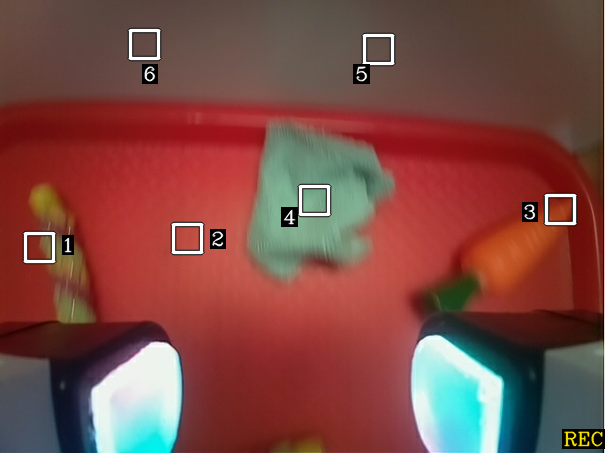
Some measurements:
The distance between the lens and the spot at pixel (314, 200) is 15.3 centimeters.
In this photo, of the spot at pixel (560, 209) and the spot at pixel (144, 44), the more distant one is the spot at pixel (560, 209).
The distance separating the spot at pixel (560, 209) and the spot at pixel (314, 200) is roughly 14.7 centimeters.
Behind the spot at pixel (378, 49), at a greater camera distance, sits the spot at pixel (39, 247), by 2.3 centimeters.
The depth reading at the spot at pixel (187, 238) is 17.0 centimeters.
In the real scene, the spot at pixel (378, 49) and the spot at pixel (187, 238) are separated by 13.4 centimeters, point to point.
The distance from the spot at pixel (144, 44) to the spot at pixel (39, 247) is 12.2 centimeters.
